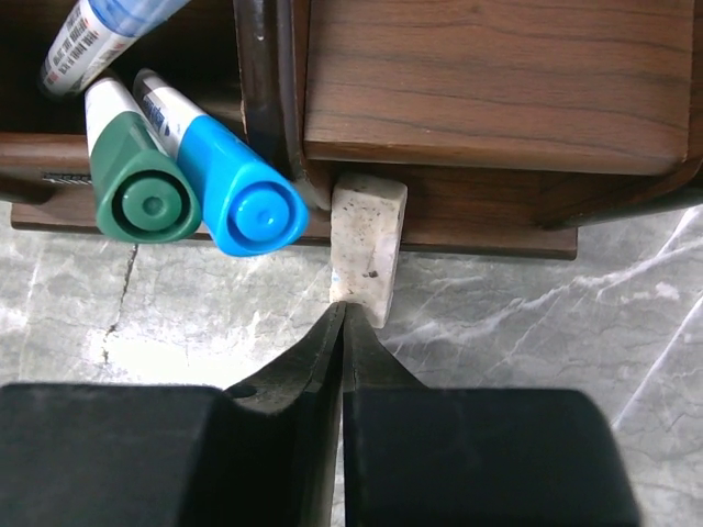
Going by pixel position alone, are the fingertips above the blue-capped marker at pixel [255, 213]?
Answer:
no
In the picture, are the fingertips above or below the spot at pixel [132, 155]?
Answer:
below
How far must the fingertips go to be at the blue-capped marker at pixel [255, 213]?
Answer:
10 centimetres
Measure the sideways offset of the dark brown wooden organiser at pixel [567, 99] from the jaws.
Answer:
4 centimetres to the right
